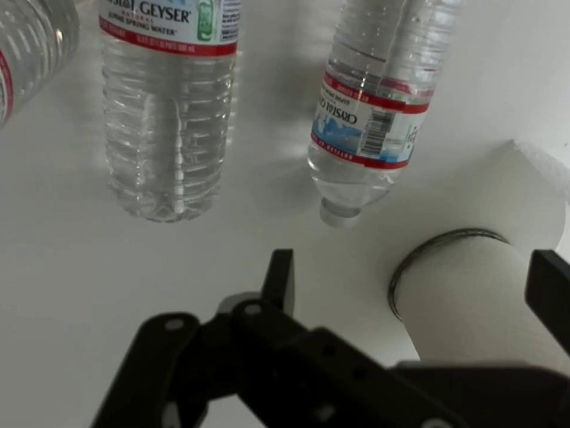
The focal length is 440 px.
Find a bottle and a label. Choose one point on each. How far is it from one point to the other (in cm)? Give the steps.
Bottle: at (393, 33), depth ≈ 21.6 cm
Label: at (185, 27), depth ≈ 19.1 cm
Difference in the image plane ≈ 9.5 cm
Depth difference = 21.6 - 19.1 = 2.5 cm
Distance = sqrt(difference in the image plane^2 + depth difference^2) = sqrt(9.5^2 + 2.5^2) = 9.8 cm
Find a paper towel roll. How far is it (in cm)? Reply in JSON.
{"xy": [470, 321], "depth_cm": 31.9}
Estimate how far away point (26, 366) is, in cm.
37.1
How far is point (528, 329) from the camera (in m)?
0.29
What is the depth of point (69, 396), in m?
0.40
